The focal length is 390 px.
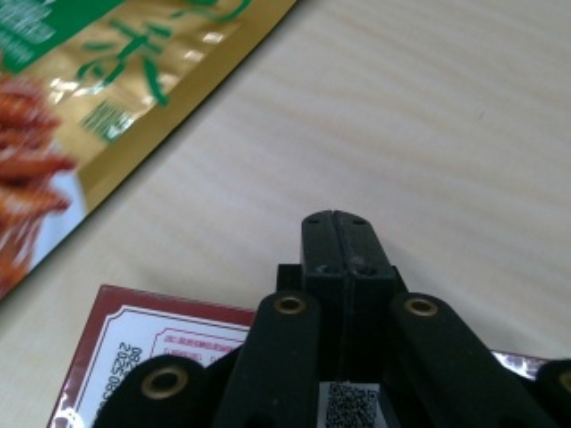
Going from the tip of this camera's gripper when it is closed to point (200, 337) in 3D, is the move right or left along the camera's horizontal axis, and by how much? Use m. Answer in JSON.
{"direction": "left", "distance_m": 0.031}

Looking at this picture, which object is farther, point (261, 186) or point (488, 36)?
point (488, 36)

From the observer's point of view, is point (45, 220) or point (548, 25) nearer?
point (45, 220)

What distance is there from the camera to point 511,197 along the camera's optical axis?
0.451 ft

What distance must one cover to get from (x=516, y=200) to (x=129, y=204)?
0.448 ft

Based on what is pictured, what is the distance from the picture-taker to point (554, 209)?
0.445 feet

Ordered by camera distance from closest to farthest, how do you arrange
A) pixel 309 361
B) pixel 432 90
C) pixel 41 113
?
1. pixel 309 361
2. pixel 41 113
3. pixel 432 90

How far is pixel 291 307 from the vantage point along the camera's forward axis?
0.235 feet

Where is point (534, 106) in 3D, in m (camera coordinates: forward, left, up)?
(0.156, -0.102, 0.044)

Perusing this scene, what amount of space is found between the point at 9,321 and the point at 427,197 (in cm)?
14.0

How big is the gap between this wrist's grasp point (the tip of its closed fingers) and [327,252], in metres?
0.029

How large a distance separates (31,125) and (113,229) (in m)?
0.048

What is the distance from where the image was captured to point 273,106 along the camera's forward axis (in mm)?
153

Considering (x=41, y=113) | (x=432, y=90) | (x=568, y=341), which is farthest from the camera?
(x=432, y=90)

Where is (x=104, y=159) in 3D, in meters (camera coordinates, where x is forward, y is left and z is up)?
(0.136, 0.063, 0.019)

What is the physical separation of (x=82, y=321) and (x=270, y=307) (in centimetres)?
7.7

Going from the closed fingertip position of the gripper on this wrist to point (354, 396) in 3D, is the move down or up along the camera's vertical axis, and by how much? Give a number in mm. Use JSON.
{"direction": "down", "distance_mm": 32}

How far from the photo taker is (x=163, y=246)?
128 millimetres

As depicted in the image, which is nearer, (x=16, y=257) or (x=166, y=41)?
(x=16, y=257)

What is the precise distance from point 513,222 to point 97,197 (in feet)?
0.467

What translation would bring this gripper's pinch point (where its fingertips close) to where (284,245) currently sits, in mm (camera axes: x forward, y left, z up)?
(16, 12, -4)

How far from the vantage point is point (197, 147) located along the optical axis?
0.474 ft

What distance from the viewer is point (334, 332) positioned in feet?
0.248

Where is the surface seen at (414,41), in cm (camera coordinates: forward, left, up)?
(17.0, -5.7, 7.6)

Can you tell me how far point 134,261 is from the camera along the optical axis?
0.125 m

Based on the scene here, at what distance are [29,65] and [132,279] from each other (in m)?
0.092

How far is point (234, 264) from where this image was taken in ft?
0.412
